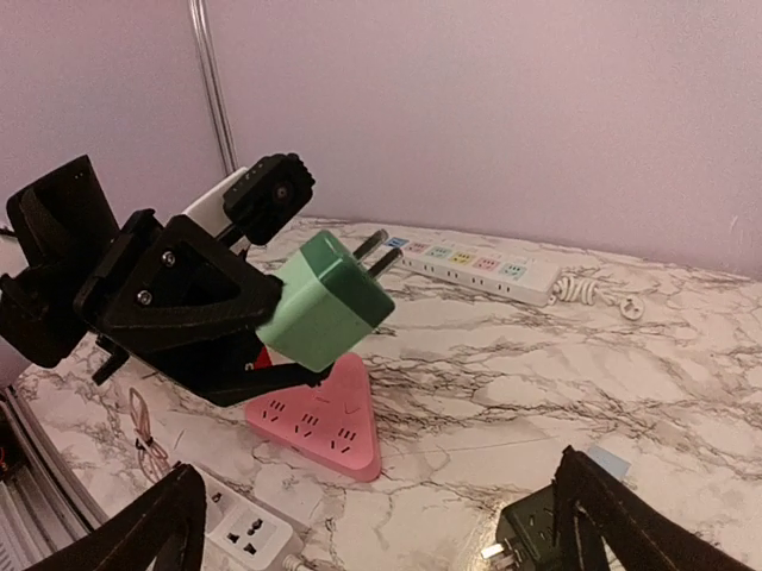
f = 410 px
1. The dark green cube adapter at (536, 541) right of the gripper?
yes
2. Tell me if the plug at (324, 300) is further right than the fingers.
no
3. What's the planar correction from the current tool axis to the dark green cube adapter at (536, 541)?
right 10.6 cm, down 15.8 cm
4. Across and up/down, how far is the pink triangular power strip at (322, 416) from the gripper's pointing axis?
left 4.6 cm, down 18.7 cm
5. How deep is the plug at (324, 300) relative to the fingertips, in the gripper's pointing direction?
approx. 6.6 cm
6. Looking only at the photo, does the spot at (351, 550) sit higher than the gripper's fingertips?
no
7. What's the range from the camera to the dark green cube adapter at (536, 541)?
approx. 21.6 cm
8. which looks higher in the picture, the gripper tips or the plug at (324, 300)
the plug at (324, 300)
